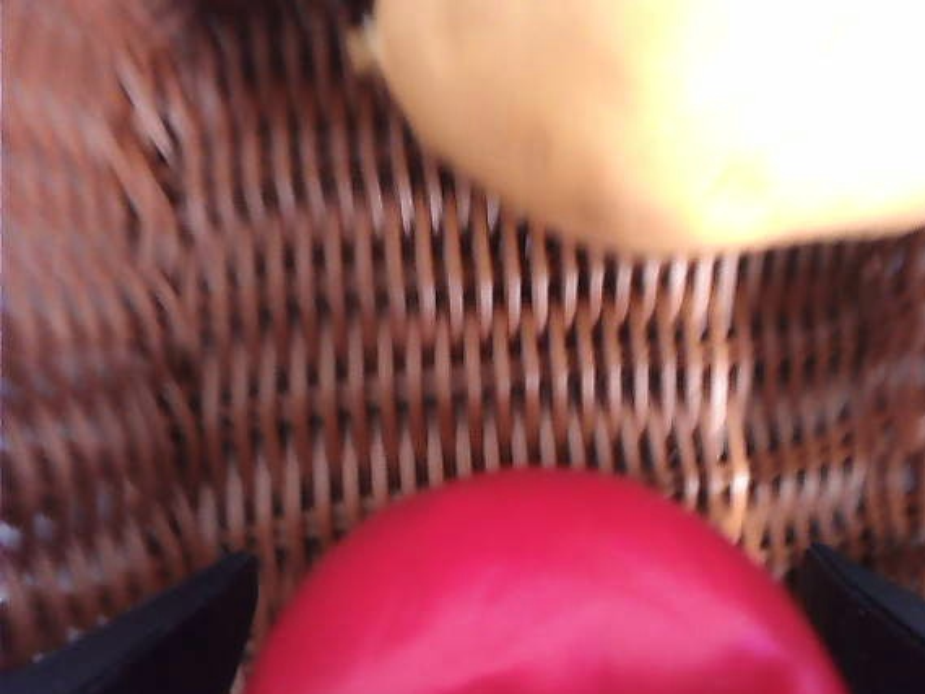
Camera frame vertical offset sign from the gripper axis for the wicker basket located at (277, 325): Up.
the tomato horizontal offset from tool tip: Left: 0.3 centimeters.
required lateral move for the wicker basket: Left.
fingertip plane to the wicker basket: 2.8 centimeters.
